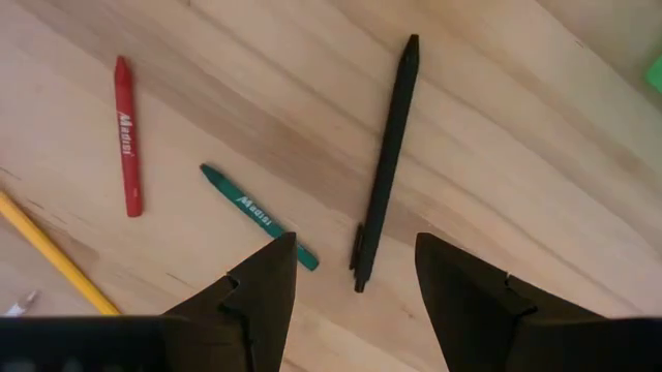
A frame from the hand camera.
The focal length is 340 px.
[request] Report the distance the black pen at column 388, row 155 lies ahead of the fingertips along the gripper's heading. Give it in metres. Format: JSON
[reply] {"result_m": 0.078}
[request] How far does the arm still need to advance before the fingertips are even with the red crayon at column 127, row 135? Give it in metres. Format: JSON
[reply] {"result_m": 0.087}
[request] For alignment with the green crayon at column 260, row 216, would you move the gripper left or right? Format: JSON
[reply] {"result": "left"}
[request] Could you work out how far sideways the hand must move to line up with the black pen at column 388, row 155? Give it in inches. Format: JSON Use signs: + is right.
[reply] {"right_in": 0.8}
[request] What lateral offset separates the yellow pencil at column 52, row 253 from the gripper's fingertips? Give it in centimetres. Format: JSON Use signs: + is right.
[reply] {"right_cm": -18.6}
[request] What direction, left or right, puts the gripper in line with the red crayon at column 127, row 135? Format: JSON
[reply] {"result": "left"}
